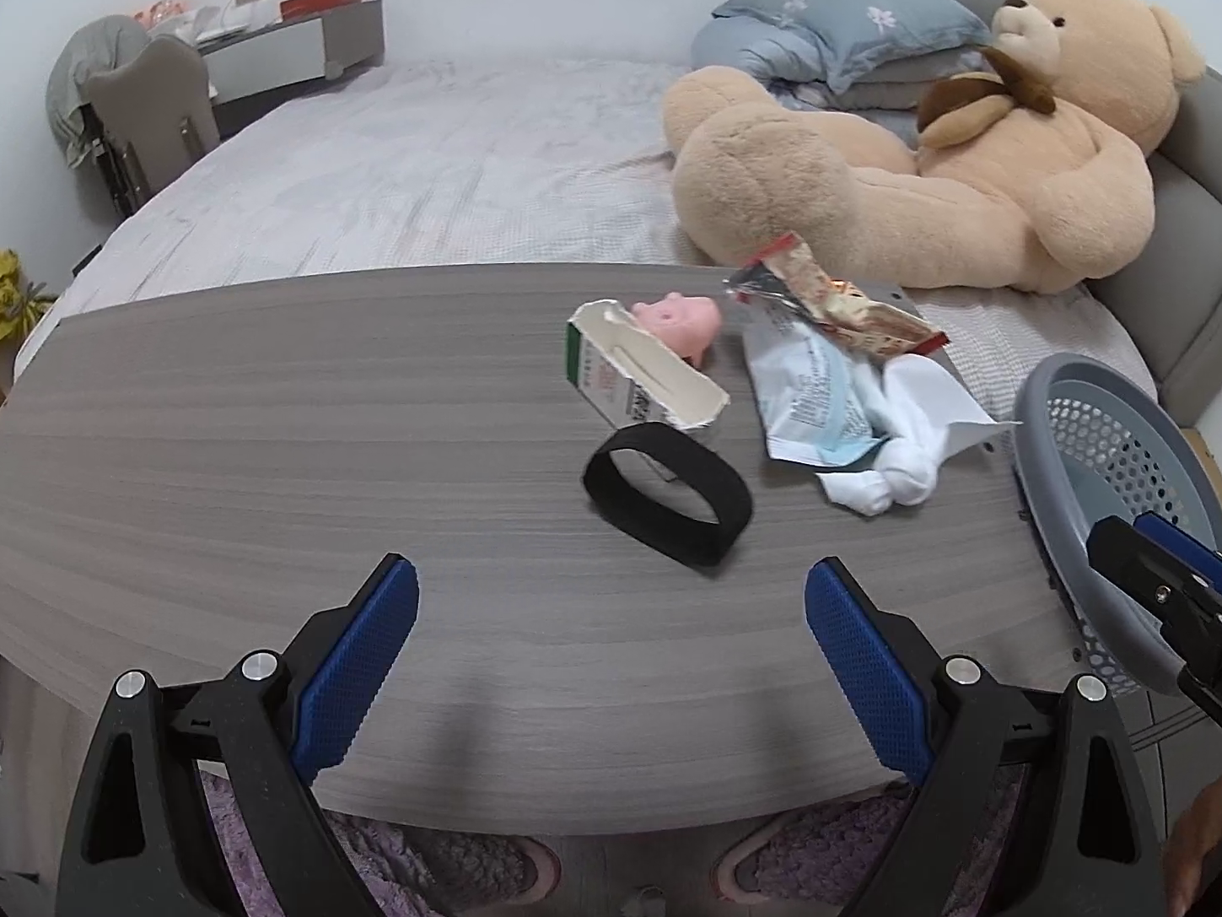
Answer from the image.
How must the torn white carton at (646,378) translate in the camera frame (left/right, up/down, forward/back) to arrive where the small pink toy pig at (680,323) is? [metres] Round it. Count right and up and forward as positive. (+0.02, +0.03, +0.04)
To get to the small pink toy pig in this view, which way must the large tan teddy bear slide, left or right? left
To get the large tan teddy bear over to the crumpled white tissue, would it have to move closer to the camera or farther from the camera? closer
